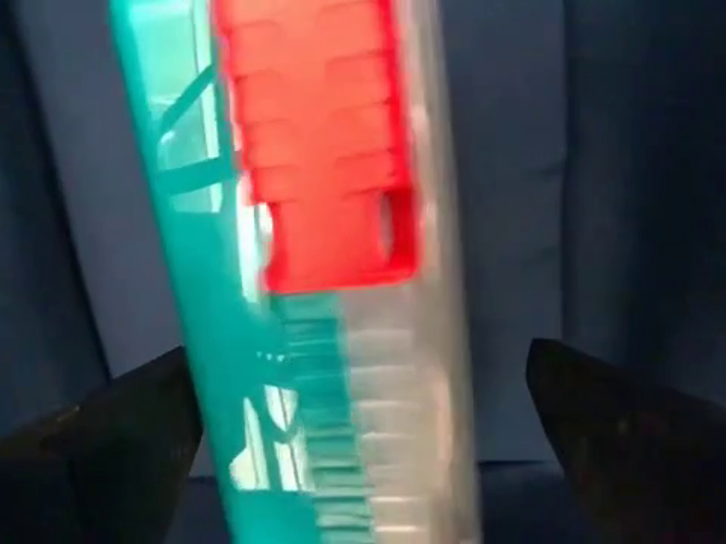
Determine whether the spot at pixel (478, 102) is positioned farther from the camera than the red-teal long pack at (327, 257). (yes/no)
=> yes
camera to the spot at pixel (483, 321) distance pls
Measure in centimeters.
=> 19.6cm from the camera.
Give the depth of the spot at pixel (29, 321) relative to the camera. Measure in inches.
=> 6.8in, roughly.
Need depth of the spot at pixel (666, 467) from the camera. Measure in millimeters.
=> Estimated at 72mm.
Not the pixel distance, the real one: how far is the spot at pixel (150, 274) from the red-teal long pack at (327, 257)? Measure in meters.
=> approx 0.154m
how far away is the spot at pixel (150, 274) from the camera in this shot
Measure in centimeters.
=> 19.9cm.
